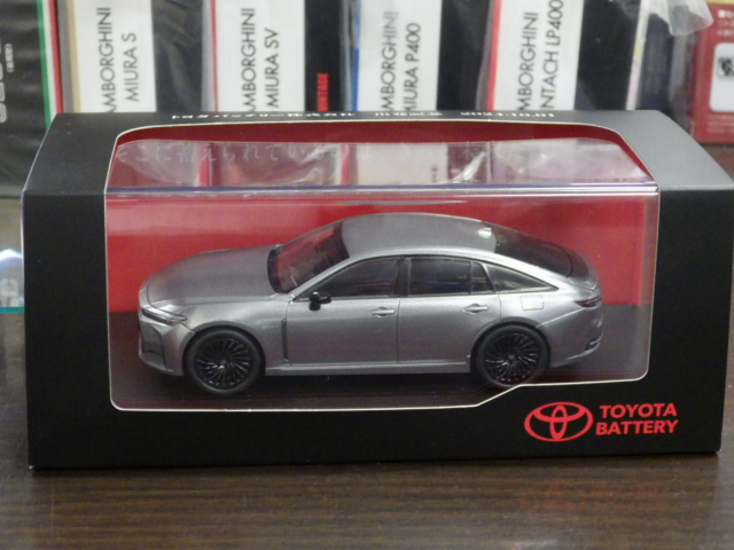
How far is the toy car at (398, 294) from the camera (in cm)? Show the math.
Endpoints: (137, 312), (601, 300)
True size ~ 11.7 cm
Apparent size = sqrt((601 - 137)**2 + (312 - 300)**2) = 464 px
Focal length ~ 1510 px
Depth = focal length * true size / apparent size = 1510 * 11.7 / 464 = 38.1 cm
